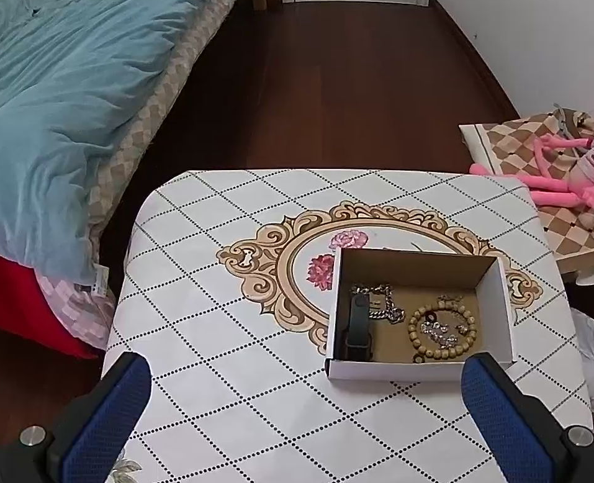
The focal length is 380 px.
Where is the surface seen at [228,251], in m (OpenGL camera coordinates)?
(-0.087, -0.013, -0.481)

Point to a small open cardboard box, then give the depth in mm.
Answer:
(498, 294), 359 mm

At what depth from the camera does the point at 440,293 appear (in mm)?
426

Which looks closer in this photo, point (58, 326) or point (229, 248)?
point (229, 248)

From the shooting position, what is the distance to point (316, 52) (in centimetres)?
165.5

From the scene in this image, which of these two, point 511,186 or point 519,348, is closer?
point 519,348

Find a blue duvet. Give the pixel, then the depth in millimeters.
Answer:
(22, 101), 457 millimeters

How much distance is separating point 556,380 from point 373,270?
0.860ft

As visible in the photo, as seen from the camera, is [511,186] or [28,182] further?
[511,186]

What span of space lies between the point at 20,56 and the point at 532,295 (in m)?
1.23

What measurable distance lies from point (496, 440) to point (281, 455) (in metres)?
0.31

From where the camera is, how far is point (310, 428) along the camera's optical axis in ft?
1.16

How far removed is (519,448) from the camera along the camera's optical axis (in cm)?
7.1

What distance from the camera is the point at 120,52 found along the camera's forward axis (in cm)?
62.8

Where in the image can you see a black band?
[355,325]

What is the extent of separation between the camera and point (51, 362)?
2.750 ft

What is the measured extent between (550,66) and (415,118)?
554 millimetres

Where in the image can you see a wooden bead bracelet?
(442,331)

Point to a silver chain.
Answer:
[383, 303]

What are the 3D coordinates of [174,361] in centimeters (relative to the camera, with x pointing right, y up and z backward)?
(-13.8, -13.4, -39.9)

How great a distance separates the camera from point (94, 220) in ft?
1.84

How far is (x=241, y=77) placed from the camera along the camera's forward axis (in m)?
1.54
